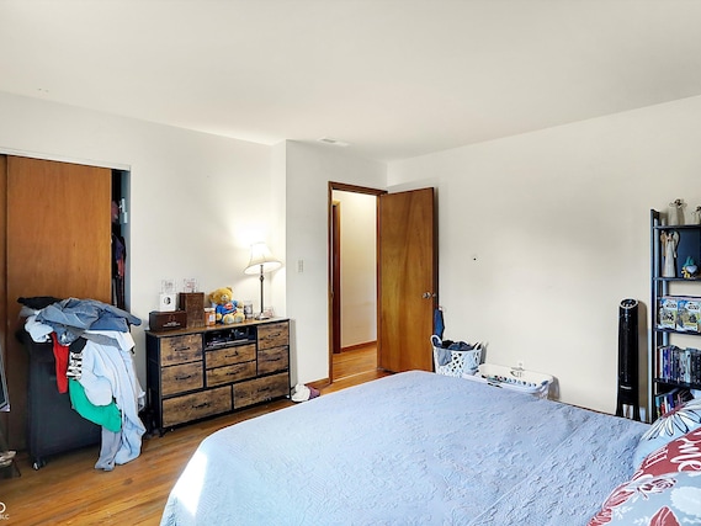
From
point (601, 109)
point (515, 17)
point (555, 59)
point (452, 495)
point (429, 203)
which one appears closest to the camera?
point (452, 495)

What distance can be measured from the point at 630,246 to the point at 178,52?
11.0 ft

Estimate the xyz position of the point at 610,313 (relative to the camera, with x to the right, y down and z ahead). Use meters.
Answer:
(2.07, 0.40, 3.28)

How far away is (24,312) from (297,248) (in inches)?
84.1

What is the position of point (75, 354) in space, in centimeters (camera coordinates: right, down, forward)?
(-169, 56, 265)

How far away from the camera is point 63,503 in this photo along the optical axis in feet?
7.65

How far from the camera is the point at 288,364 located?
154 inches

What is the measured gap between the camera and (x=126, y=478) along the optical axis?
258 centimetres

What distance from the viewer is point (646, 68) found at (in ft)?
8.04

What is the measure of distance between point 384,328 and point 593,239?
2431mm

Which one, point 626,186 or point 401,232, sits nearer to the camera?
point 626,186

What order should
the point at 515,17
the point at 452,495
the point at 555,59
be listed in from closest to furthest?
the point at 452,495
the point at 515,17
the point at 555,59

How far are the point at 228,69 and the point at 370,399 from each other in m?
2.04

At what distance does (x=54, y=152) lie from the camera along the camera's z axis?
3.06 metres

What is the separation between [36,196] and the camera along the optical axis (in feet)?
9.95

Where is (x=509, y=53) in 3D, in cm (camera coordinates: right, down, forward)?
(87, -115, 228)

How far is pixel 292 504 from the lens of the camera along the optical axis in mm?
1236

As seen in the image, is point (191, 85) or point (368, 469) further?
point (191, 85)

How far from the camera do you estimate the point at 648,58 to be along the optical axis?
2.33 m

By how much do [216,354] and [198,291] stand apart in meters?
0.67

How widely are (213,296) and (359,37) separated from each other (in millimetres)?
2548

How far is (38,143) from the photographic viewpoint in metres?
3.00

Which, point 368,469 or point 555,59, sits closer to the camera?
point 368,469
